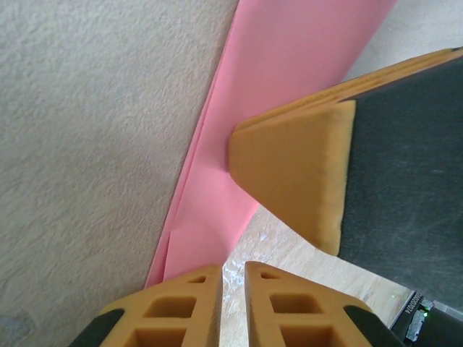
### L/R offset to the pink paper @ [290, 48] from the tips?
2 centimetres right

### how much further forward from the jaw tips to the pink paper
4 centimetres

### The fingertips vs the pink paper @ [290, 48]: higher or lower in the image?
lower

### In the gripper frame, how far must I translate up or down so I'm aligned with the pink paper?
7 centimetres up

